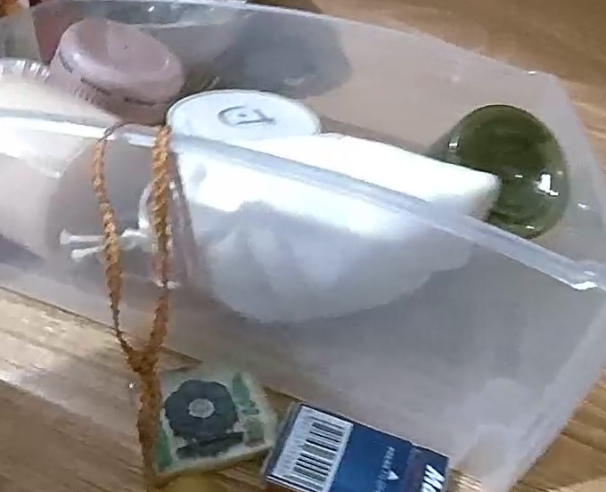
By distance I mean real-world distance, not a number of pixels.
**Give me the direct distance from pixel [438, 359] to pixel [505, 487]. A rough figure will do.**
roughly 5 cm

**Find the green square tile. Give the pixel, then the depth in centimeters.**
[210, 420], 13 cm

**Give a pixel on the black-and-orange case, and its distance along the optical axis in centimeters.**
I don't see a black-and-orange case.

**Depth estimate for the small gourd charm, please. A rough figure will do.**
I can't answer that: there isn't a small gourd charm in the photo.

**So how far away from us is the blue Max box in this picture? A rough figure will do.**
roughly 13 cm

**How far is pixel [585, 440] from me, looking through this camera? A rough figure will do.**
roughly 16 cm

